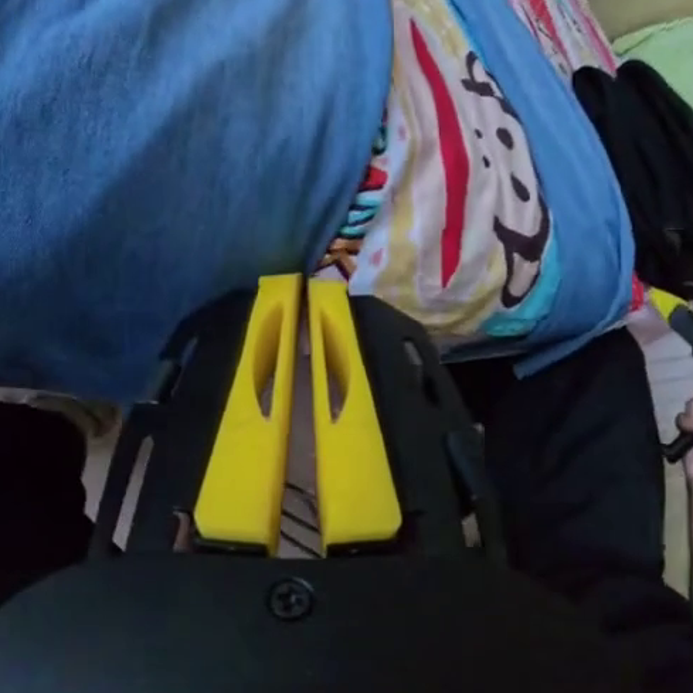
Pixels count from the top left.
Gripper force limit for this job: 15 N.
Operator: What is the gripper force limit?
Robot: The gripper force limit is 15 N.
Operator: Which is closer to the camera if you compare the spot at pixel (377,262) and the spot at pixel (89,207)?
Robot: The nearer one is the spot at pixel (89,207).
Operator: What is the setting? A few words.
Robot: indoors, among fabrics
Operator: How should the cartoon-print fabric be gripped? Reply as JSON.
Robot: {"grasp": "pinch a fold or edge", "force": "gentle", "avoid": "yanking or snagging the cloth"}
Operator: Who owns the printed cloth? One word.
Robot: Unknown
